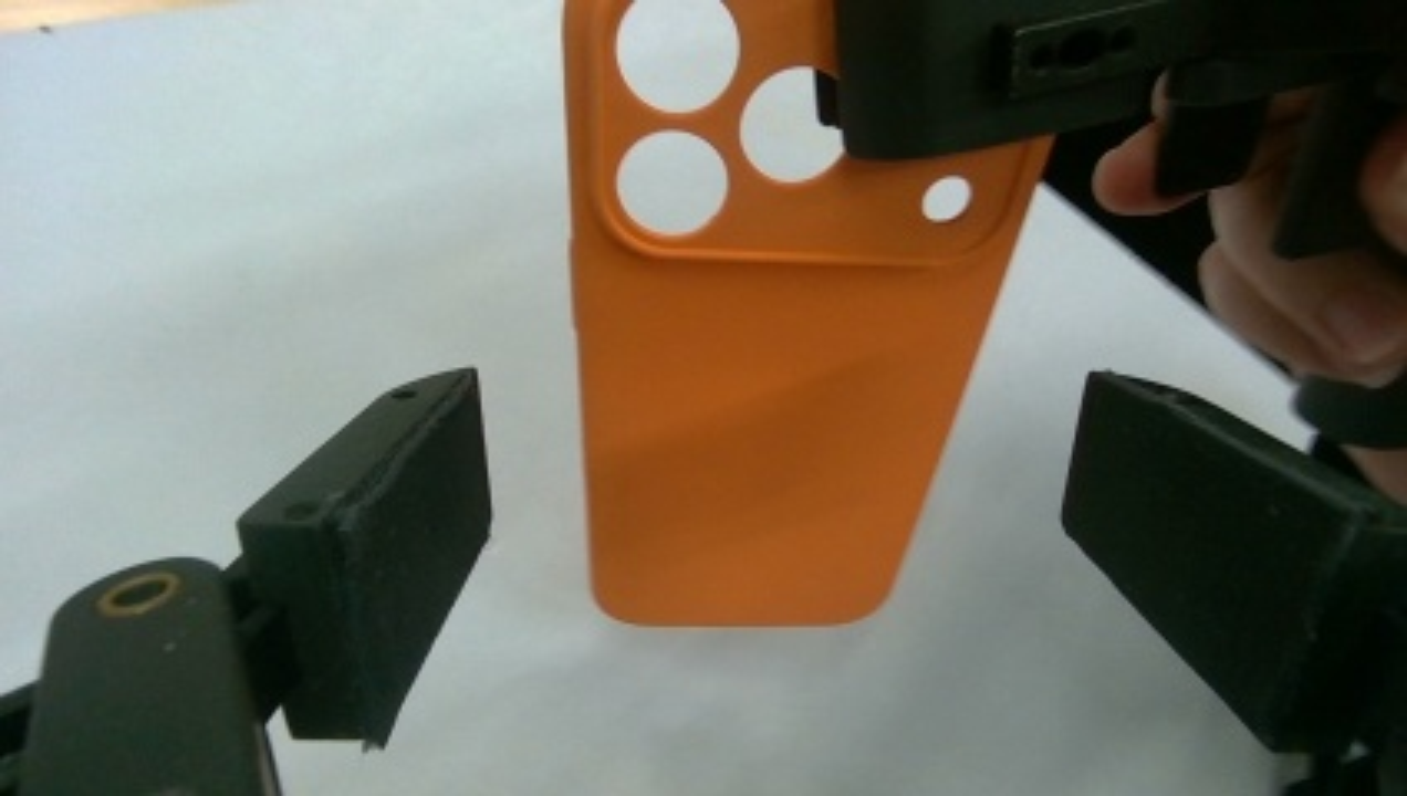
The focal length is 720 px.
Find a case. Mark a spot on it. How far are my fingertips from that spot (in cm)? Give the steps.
Where the fingertips would meet: pixel (767, 411), depth: about 11.2 cm
Case: pixel (764, 432), depth: about 14.1 cm
Forward = object depth - fingertip depth = 14.1 - 11.2 = 2.9 cm
Right of the fingertips: about 0.2 cm
Down from the fingertips: about 0.5 cm
Distance = sqrt(forward^2 + right^2 + down^2) = sqrt(2.9^2 + 0.2^2 + 0.5^2) = 2.9 cm
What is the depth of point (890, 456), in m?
0.15
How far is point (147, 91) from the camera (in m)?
0.26
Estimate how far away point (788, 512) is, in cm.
15.5
